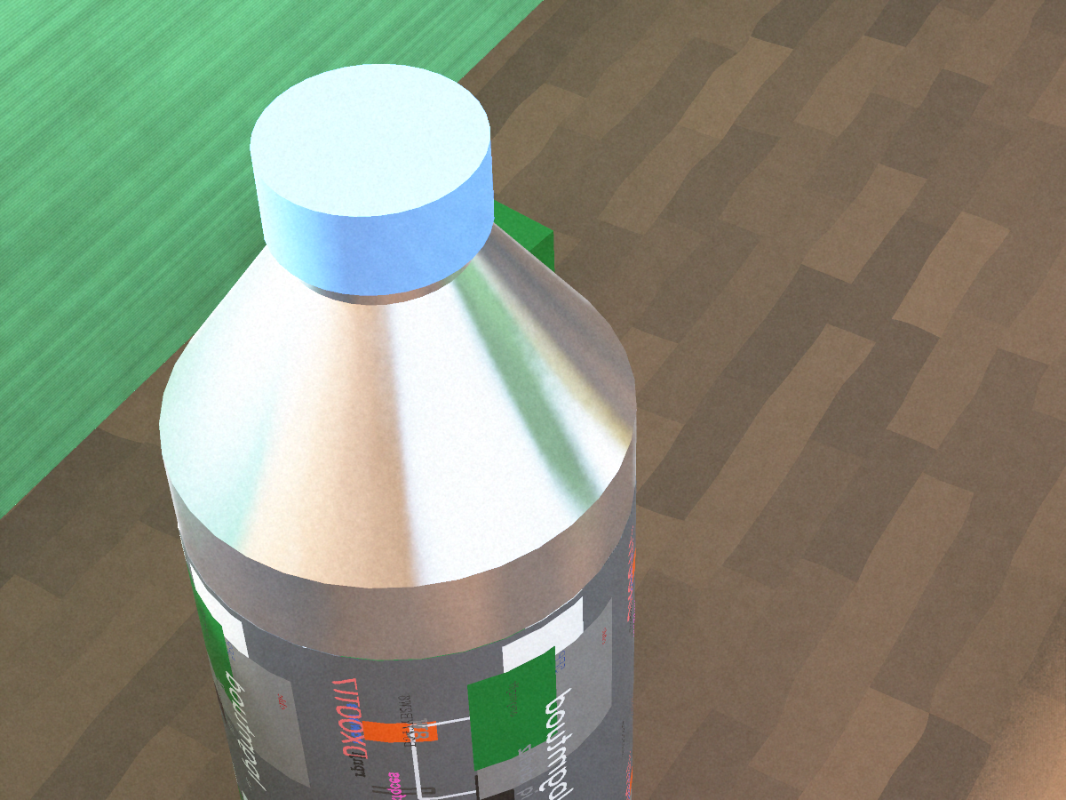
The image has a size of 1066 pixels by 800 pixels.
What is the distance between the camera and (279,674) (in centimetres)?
29.2

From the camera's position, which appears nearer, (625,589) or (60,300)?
(625,589)

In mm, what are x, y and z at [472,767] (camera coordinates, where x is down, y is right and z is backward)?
(53, -9, -302)

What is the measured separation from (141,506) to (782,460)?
0.434 feet

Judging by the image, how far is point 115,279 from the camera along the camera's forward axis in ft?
1.403

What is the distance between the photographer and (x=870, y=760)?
379 mm

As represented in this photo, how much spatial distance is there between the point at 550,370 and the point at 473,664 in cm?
4.2

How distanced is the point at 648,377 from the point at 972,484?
73 millimetres

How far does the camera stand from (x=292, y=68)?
0.455 metres

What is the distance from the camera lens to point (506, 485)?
0.272 m

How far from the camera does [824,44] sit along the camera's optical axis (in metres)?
0.528

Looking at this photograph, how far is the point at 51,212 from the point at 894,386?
179 millimetres

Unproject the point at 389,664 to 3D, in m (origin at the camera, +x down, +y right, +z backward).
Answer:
(0.036, -0.019, -0.282)

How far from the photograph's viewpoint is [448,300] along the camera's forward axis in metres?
0.265

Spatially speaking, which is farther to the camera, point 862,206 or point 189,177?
point 862,206

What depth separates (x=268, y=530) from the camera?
273mm

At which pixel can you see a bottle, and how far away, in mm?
(406, 473), 267 mm

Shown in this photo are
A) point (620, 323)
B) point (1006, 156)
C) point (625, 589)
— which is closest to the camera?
point (625, 589)
